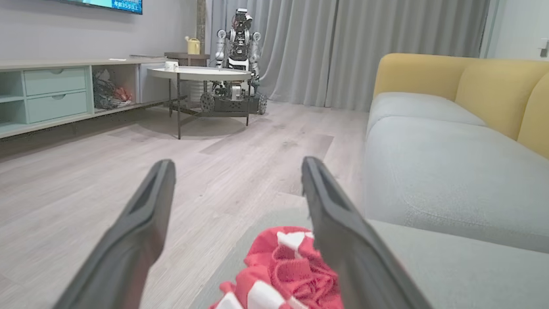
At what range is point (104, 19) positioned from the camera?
2.388 meters

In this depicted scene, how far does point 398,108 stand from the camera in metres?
1.975

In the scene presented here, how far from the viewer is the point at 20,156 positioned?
163.3cm

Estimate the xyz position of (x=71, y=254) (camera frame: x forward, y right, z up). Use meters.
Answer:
(0.957, -0.640, -0.319)

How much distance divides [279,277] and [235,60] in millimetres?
2892

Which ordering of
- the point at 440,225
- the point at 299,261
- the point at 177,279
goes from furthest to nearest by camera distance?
the point at 177,279 > the point at 440,225 > the point at 299,261

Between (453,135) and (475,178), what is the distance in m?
0.480

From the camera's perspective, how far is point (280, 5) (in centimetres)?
390.0

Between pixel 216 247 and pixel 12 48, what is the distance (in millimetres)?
1830

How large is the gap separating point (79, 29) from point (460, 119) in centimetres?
252.7

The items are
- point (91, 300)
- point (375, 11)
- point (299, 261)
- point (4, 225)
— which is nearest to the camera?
point (91, 300)

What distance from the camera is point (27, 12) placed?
1.782 meters

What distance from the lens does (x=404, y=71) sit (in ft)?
9.536

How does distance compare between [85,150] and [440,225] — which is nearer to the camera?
[440,225]

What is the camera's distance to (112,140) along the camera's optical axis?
2.049 meters

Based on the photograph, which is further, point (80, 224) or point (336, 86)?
point (336, 86)

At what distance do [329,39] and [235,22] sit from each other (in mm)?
1378

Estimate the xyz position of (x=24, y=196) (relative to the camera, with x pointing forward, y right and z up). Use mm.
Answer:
(1237, -1052, -183)

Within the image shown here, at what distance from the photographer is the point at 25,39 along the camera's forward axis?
180.8cm

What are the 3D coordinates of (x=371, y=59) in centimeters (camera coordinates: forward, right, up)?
(380.1, 110.8, 110.0)

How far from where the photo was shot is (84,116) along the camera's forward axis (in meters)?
1.969

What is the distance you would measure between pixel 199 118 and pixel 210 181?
1406mm
